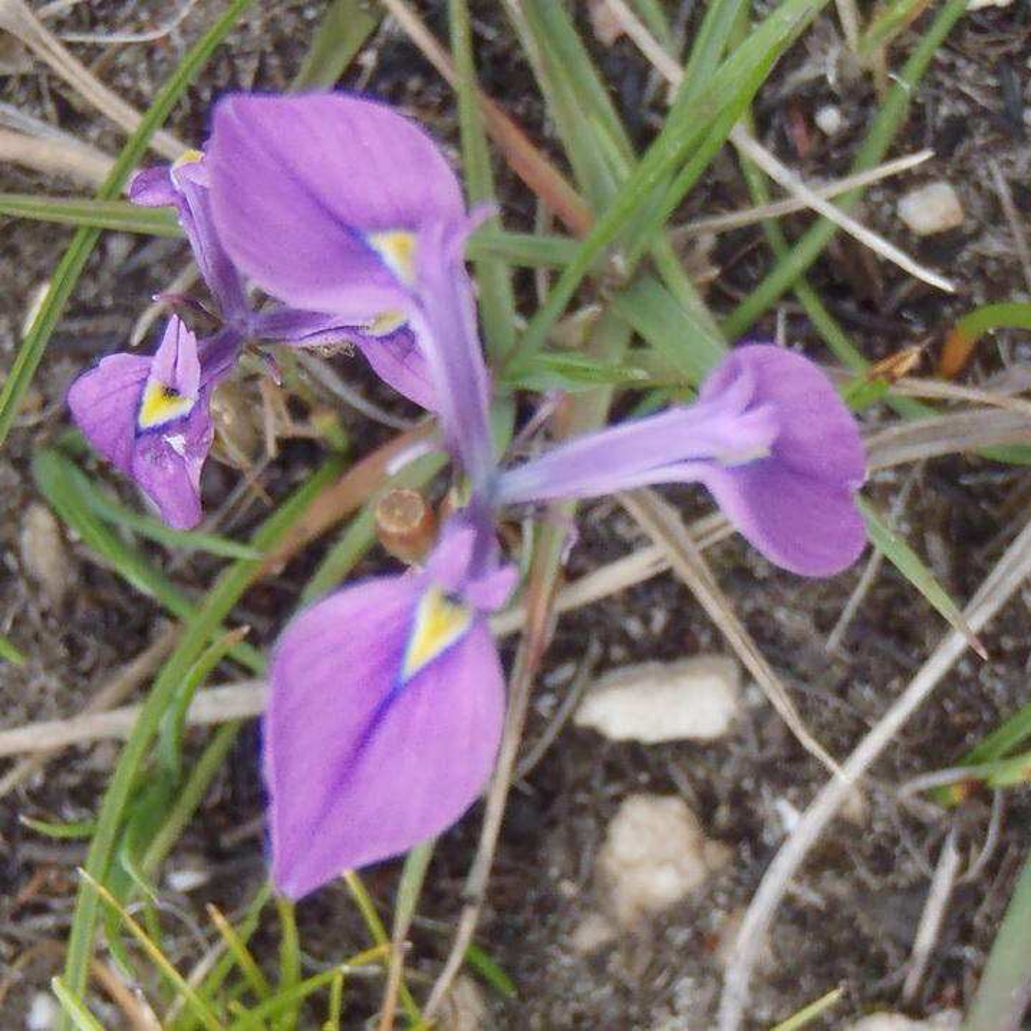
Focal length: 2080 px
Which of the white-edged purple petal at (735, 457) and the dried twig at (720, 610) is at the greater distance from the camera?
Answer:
It's the dried twig.
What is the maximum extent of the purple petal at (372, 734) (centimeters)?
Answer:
Around 2.3 centimeters, longest side.
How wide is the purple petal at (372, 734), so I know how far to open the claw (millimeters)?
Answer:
Approximately 16 millimeters.
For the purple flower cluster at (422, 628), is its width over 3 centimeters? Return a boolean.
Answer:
True
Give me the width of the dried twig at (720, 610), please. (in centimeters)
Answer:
0.2 centimeters wide.
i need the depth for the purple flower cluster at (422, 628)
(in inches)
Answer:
It's roughly 5.8 inches from the lens.
